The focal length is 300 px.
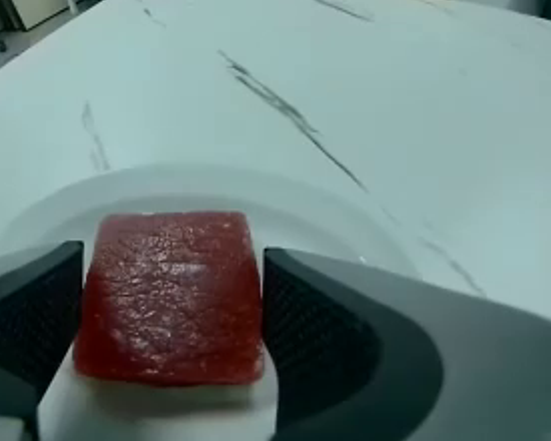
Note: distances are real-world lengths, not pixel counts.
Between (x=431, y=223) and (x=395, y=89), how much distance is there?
11.5 centimetres

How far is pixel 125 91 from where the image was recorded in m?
0.193

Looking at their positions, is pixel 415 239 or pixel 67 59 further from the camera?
pixel 67 59

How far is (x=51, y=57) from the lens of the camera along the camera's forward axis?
212 mm

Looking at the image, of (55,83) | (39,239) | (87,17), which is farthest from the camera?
(87,17)

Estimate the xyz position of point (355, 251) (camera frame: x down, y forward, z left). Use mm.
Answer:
(15, 148, -36)

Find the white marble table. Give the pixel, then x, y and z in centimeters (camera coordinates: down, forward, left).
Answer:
(383,103), at (-7.8, 21.1, -8.1)

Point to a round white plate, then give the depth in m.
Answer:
(343, 211), 0.159 m

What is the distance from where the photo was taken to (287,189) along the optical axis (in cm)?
16.3

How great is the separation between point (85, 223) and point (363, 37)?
0.289 meters

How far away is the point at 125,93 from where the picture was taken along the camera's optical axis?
19.3cm

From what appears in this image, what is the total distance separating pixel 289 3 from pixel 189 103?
0.226 metres

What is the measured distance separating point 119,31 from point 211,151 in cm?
21.8

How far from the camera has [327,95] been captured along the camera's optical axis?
0.211 m

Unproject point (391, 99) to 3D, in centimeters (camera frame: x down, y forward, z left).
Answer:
(-8.2, 21.5, -8.9)

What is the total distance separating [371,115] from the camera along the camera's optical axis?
0.666 ft

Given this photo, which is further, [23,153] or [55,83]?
[55,83]

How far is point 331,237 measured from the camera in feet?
0.496

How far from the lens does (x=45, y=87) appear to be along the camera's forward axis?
0.187m
